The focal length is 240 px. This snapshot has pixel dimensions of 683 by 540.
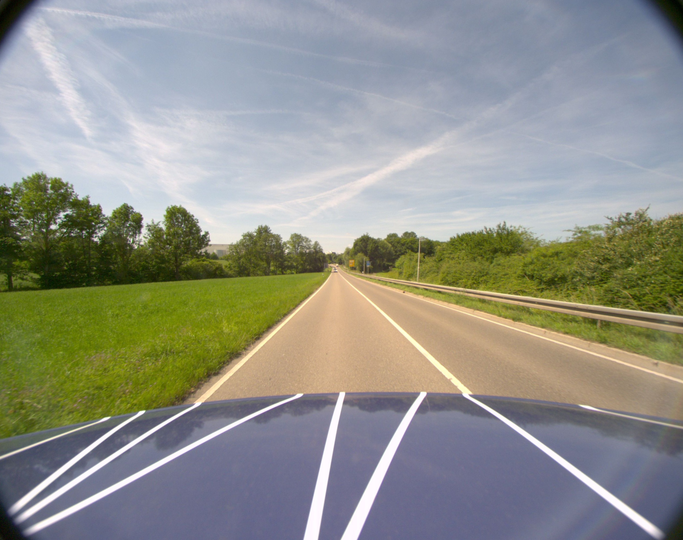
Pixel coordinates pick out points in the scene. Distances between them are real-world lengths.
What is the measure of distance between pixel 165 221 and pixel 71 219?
55.4 ft

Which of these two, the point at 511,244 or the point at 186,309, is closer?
the point at 186,309

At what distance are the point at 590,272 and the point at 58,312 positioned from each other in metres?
23.0

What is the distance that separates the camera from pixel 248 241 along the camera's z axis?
76.4 meters

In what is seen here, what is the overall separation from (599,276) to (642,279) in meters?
1.90

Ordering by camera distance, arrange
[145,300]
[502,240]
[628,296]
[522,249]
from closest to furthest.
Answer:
1. [628,296]
2. [145,300]
3. [522,249]
4. [502,240]

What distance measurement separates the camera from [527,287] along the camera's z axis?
40.1 ft

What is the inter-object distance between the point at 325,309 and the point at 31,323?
34.9ft

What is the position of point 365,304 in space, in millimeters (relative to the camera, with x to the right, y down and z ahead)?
(1107, 1520, 11610)

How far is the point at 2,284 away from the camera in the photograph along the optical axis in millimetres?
38073

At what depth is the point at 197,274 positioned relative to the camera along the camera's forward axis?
2255 inches

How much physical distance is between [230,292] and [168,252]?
1776 inches

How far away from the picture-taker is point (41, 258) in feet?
122

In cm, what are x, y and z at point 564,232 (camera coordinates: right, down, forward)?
(1404, -252, 1520)

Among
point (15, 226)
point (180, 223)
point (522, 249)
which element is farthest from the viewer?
point (180, 223)

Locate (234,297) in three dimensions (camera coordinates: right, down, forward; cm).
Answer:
(-746, 167, 1653)

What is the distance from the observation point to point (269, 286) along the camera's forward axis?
27124 millimetres

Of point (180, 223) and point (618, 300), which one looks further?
point (180, 223)

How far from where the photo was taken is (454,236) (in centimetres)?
2665

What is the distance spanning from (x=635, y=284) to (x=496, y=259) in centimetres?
1125

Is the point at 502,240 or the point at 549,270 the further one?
the point at 502,240

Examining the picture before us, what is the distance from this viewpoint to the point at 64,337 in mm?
6280

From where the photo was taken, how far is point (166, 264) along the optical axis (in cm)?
5320
